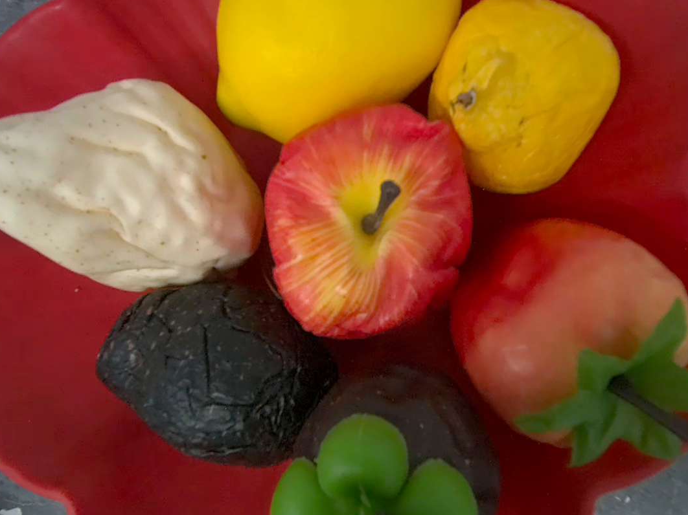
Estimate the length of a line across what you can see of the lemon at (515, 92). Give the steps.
Actual size: about 5.0 cm
Edge pixels: (443, 55), (594, 133)
Apparent size = sqrt((594 - 443)^2 + (133 - 55)^2) = 170 px
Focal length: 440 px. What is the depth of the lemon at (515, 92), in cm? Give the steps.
Distance = focal length * actual size / apparent size = 440 * 5.0 / 170 = 12.9 cm
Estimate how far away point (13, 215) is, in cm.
11.7
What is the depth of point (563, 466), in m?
0.128
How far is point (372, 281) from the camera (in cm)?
11.5
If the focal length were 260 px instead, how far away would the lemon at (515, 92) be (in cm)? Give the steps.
Distance = focal length * actual size / apparent size = 260 * 5.0 / 170 = 7.6 cm
